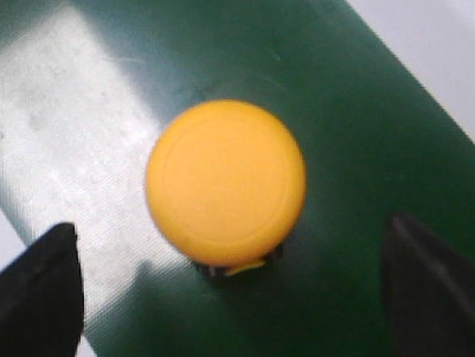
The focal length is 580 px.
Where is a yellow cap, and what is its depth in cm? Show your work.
Position in the image: (225, 179)
Edge pixels: (168, 240), (283, 125)
Size in pixels = √((283 - 168)² + (240 - 125)²) = 163 px
Physical size ≈ 4.1 cm
Depth = focal length × physical size / size in pixels = 580 × 4.1 / 163 = 14.6 cm
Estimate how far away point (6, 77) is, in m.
0.22
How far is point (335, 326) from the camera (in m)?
0.20
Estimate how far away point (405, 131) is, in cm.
21.2
